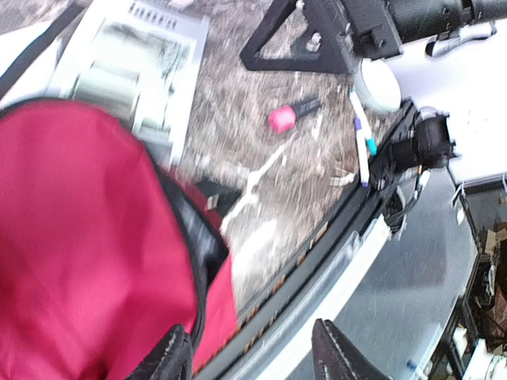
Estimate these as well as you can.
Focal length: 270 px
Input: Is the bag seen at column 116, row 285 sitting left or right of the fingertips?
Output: left
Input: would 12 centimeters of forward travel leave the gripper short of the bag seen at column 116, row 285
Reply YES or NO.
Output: NO
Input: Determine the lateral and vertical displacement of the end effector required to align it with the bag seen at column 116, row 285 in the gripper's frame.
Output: left by 11.7 centimeters and down by 7.5 centimeters
